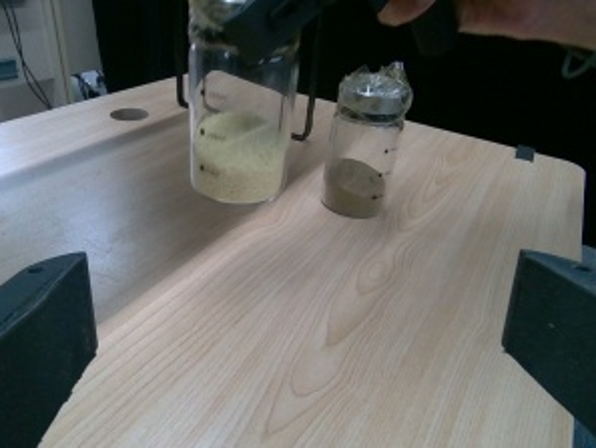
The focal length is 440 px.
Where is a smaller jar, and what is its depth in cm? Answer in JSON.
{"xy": [366, 141], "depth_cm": 46.6}
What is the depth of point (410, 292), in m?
0.395
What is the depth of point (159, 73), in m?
1.541
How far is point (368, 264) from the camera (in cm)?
42.8
